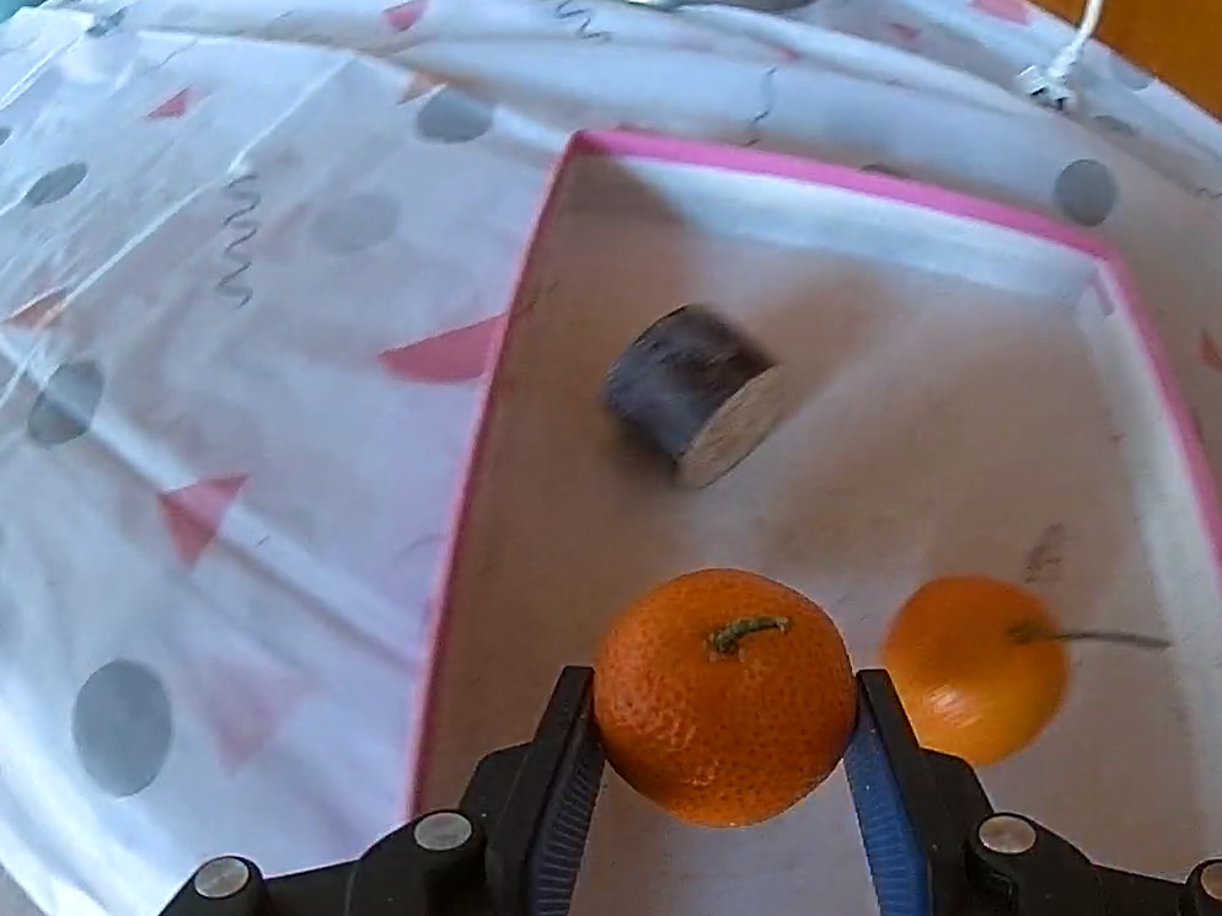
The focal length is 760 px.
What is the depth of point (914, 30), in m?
0.37
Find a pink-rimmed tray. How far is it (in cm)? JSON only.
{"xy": [1184, 450], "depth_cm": 19.1}
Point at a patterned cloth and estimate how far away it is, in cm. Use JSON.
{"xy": [114, 224], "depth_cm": 19.7}
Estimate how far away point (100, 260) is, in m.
0.19
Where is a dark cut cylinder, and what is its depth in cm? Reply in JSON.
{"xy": [695, 396], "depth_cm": 15.9}
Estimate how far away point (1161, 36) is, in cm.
35.8
